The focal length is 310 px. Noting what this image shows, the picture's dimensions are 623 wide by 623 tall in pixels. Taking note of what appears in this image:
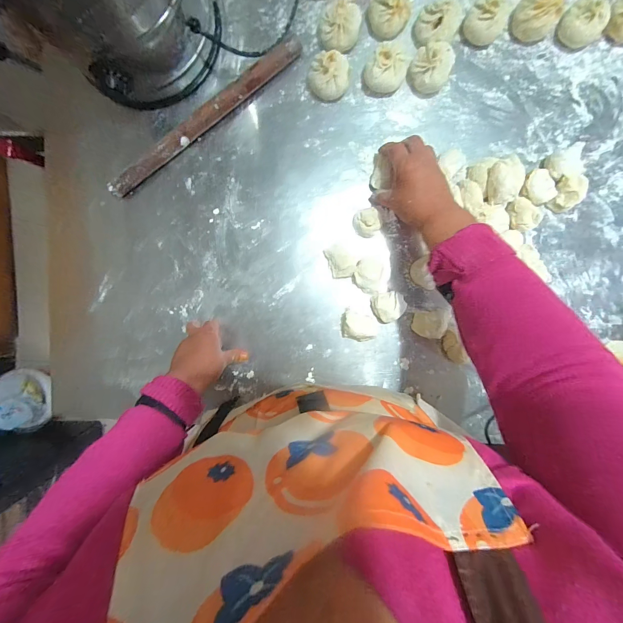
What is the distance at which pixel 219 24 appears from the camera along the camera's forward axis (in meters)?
0.487

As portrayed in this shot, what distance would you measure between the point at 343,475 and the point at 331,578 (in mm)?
52

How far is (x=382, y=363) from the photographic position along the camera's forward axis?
536mm

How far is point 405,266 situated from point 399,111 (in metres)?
0.243

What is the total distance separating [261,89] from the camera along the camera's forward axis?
1.642ft

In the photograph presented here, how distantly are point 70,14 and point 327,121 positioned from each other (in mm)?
340

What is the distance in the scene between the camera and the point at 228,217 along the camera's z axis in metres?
0.522

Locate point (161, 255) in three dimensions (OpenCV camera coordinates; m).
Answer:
(-0.258, -0.097, 0.535)

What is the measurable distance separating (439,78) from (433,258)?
295mm

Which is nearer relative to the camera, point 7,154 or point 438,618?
point 438,618

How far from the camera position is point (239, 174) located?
516mm

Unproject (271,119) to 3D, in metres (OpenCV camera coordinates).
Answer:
(-0.065, -0.311, 0.504)

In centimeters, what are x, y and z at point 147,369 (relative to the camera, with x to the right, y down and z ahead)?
(-29.5, 10.5, 55.9)

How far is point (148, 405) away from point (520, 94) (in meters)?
0.700

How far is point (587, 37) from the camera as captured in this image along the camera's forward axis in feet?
1.484

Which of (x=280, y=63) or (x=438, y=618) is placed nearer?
(x=438, y=618)

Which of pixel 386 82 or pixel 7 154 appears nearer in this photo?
pixel 386 82

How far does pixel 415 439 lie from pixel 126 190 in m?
0.560

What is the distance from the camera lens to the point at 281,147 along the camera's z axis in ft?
1.662

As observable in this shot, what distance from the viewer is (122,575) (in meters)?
0.166

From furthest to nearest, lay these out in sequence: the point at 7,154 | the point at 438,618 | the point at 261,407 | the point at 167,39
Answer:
the point at 7,154 → the point at 167,39 → the point at 261,407 → the point at 438,618

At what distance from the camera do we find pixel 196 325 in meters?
0.515

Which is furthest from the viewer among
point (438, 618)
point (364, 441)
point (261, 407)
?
point (261, 407)
